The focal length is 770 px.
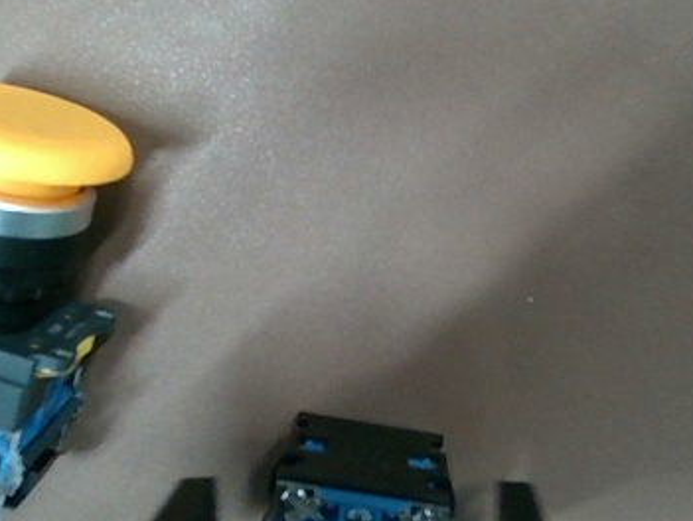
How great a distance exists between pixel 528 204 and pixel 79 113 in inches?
3.42

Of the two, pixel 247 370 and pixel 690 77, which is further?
pixel 247 370

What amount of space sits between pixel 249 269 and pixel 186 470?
49mm

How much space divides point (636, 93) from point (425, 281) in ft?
0.182

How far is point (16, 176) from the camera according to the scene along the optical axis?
0.126m

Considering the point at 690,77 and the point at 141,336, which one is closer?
the point at 690,77

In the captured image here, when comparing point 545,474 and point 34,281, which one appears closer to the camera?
point 34,281

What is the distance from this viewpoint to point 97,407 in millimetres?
171

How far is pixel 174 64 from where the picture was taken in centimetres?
15.1

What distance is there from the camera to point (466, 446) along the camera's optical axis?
0.164 m

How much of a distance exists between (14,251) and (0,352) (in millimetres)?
19

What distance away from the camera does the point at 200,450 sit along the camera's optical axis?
17.1cm

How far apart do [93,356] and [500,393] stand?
87 millimetres

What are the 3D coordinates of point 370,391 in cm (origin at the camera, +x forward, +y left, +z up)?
(16.3, -0.5, -2.8)

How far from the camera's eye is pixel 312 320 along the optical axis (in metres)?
0.161

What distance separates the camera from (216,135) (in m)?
0.153

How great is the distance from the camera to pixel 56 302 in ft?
0.508

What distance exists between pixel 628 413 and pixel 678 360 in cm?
1.5

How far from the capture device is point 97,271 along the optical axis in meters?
0.163

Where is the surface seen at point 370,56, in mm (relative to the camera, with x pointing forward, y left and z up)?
(146, -5, 39)

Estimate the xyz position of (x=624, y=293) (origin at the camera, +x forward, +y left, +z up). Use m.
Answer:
(0.152, -0.057, -0.007)
